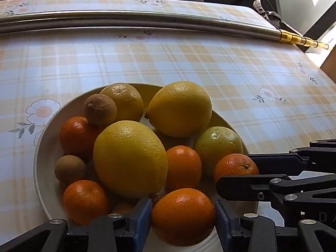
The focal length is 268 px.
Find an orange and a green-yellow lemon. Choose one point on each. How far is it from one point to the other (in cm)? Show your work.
Orange: pixel (183, 215), depth ~ 12.8 cm
Green-yellow lemon: pixel (217, 144), depth ~ 23.3 cm
Difference in the image plane ~ 4.5 cm
Depth difference = 23.3 - 12.8 = 10.5 cm
Distance = sqrt(difference in the image plane**2 + depth difference**2) = sqrt(4.5**2 + 10.5**2) = 11.4 cm
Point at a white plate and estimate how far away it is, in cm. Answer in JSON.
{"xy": [42, 156], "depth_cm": 19.1}
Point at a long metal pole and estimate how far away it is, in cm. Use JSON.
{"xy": [151, 19], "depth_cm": 40.5}
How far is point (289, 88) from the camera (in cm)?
42.7
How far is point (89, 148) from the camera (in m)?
0.21
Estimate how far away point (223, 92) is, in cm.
36.0
